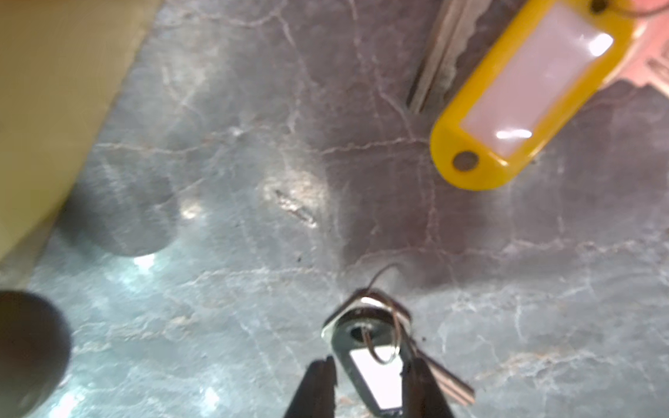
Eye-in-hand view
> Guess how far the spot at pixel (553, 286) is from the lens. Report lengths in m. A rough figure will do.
The spot at pixel (553, 286) appears at a camera distance of 0.11 metres.
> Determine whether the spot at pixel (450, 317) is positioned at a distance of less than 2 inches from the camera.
no
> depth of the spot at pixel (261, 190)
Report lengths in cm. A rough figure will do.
The spot at pixel (261, 190) has a depth from the camera of 10 centimetres.
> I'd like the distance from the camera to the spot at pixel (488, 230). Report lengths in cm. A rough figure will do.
The range from the camera to the spot at pixel (488, 230) is 10 centimetres.
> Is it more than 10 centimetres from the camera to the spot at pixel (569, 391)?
yes
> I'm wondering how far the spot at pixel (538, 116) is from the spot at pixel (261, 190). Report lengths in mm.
The distance separating the spot at pixel (261, 190) and the spot at pixel (538, 116) is roughly 67 millimetres.
